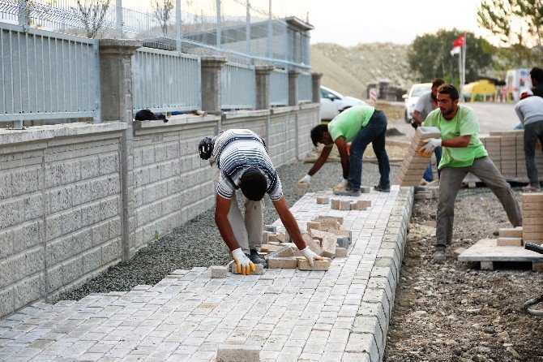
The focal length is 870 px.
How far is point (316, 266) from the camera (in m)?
7.86
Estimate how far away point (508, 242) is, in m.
9.36
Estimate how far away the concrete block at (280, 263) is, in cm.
800.0
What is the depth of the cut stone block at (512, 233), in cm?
962.5
